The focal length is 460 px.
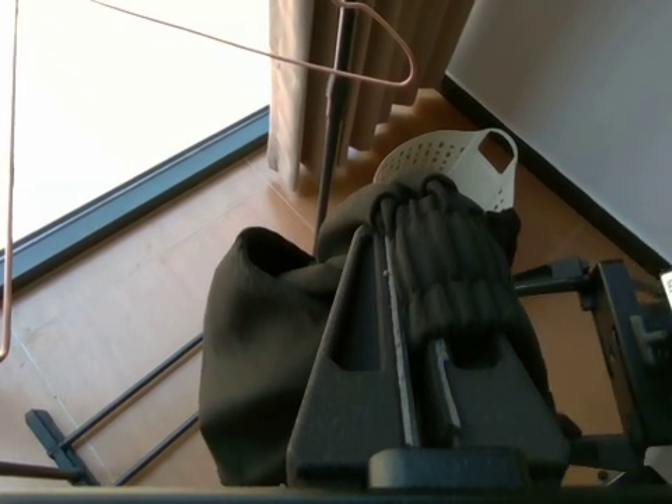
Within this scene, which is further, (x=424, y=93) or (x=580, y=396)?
(x=424, y=93)

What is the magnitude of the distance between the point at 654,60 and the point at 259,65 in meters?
1.176

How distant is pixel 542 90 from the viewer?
1.443 meters

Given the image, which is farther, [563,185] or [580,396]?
[563,185]

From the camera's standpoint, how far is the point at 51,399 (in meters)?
1.182

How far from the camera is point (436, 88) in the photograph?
5.893ft

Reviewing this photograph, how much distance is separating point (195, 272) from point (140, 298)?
0.540 ft

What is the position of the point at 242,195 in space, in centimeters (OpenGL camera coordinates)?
(-30.4, 18.7, -152.3)

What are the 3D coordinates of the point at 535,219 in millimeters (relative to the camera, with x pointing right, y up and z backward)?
(711, 117, -1569)

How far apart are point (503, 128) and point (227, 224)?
104.0 centimetres

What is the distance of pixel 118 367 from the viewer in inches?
48.55

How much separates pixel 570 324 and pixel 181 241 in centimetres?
124.4

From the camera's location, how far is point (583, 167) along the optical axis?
1.482 m

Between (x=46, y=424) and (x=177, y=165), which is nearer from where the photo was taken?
(x=46, y=424)

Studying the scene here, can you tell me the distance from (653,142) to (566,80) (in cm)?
31.6

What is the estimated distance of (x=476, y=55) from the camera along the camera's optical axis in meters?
1.575

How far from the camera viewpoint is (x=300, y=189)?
1.549 m

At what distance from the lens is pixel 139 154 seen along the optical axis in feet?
4.976

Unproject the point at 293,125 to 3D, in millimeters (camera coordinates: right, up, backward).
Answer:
(-113, 342, -1236)

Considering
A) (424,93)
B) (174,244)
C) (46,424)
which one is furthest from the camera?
(424,93)

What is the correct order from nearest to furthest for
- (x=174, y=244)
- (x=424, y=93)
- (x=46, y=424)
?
(x=46, y=424) → (x=174, y=244) → (x=424, y=93)

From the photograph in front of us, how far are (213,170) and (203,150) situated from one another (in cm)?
7.6

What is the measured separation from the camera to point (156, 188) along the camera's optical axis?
147.2 centimetres
